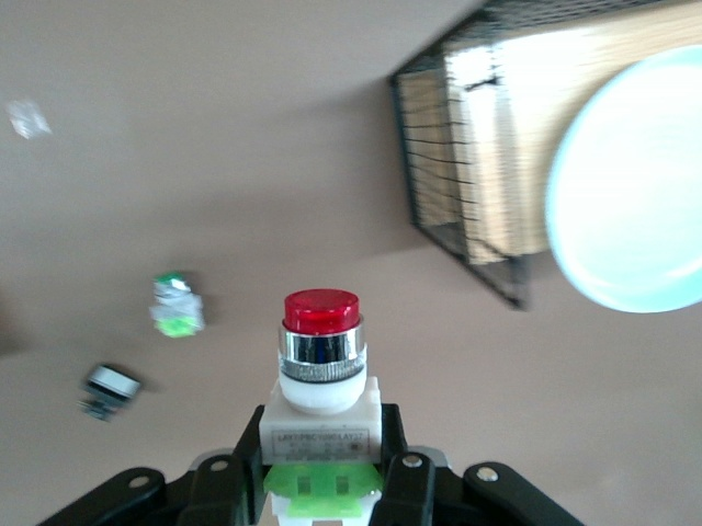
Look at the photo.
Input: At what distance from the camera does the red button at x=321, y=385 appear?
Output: 0.130 meters
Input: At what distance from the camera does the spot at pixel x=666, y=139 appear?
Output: 0.300 meters
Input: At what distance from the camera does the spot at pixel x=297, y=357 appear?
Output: 0.132 meters
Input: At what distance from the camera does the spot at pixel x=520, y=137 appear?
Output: 0.289 meters
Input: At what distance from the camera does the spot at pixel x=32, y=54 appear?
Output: 0.382 meters
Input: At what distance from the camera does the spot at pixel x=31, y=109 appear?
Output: 0.395 meters
